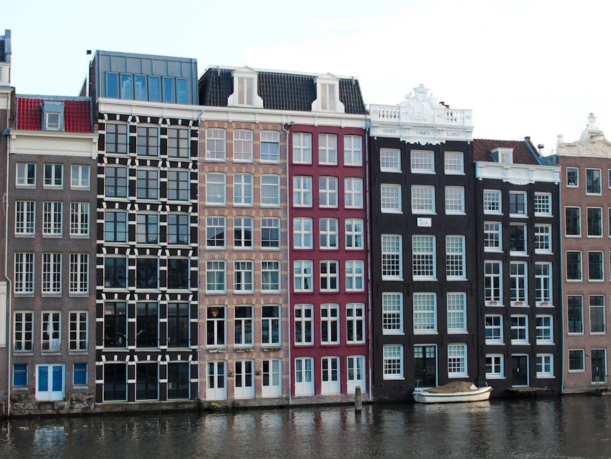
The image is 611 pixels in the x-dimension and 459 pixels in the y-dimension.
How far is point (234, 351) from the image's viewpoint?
189 feet

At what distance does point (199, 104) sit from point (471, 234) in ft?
66.6

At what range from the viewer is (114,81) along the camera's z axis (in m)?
57.3

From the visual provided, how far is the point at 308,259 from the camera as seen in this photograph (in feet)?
197

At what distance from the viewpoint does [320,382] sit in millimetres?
59157

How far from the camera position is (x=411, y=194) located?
62.5 meters

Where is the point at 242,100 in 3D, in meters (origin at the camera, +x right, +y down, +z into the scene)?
(-4.04, -8.22, 59.44)

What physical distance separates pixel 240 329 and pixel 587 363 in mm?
25511

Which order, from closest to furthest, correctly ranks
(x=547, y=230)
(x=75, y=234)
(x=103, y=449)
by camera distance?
(x=103, y=449) < (x=75, y=234) < (x=547, y=230)

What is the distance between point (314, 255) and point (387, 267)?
17.0ft

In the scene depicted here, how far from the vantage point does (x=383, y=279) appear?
6125 cm

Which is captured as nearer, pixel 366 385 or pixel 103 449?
pixel 103 449

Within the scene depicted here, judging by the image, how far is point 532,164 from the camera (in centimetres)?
6732

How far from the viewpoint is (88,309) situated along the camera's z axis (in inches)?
2145

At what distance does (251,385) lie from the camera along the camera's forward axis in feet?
190

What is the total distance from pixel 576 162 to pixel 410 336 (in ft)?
60.8

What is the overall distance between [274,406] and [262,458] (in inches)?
672

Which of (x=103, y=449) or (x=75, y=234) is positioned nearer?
(x=103, y=449)

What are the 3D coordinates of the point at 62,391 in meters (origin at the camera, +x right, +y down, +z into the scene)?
(-13.97, 9.30, 53.53)

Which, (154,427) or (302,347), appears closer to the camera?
(154,427)

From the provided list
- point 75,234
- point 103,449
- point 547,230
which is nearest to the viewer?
point 103,449

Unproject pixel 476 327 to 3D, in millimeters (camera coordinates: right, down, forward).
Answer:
(11597, 6660, 63004)

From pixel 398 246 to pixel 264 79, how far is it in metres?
14.2
